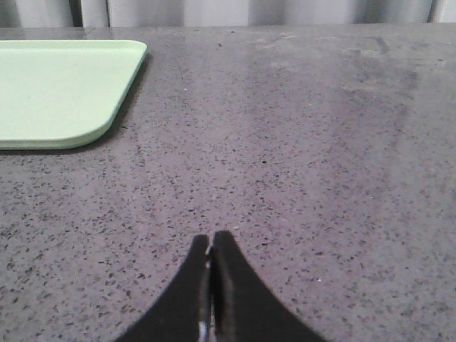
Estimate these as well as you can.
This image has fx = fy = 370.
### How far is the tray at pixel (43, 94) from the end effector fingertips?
0.319 meters.

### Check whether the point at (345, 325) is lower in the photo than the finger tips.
Yes.

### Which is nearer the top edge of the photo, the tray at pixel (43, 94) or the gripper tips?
The tray at pixel (43, 94).

